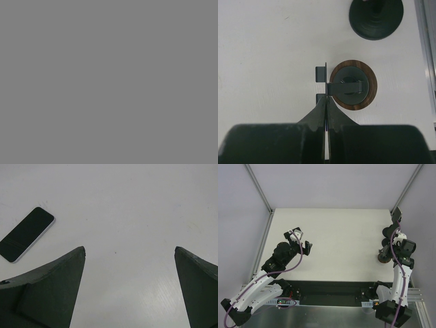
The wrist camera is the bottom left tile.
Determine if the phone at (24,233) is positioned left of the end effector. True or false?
True

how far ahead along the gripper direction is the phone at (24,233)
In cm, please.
Something like 17.7 centimeters.

